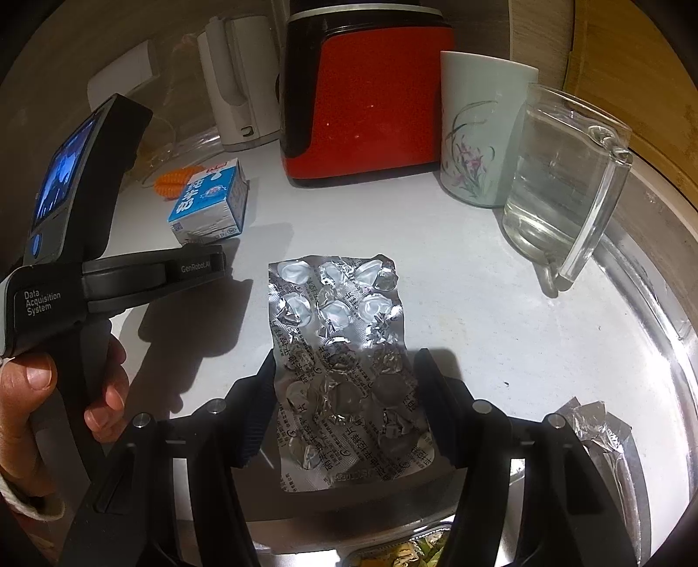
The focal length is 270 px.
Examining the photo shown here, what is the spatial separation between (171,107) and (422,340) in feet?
2.286

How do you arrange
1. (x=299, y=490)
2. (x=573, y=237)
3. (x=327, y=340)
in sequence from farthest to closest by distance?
(x=573, y=237) → (x=327, y=340) → (x=299, y=490)

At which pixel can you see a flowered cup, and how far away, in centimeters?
(477, 126), 16.5 centimeters

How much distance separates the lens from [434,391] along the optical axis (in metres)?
0.087

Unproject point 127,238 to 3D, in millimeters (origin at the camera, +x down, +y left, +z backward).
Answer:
(-70, 314, -285)

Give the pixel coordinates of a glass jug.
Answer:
(562, 183)

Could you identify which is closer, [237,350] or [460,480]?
[460,480]

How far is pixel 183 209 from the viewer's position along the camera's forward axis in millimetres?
206

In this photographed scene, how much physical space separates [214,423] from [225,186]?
218 millimetres

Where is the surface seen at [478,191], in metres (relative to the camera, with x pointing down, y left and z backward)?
(-0.085, -0.115, -0.207)

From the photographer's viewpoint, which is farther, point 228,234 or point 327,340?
point 228,234

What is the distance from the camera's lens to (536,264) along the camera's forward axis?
0.560ft

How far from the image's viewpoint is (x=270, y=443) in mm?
116

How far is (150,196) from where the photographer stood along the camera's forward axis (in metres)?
0.369

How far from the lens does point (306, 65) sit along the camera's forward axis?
0.573ft

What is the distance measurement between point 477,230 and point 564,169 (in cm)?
9.3

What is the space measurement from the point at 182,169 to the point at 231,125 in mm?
128

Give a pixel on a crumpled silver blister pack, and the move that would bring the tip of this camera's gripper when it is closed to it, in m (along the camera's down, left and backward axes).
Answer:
(343,361), offset (-0.004, 0.003, 0.015)

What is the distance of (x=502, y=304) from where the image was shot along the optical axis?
15.4 centimetres

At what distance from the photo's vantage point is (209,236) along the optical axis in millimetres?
226
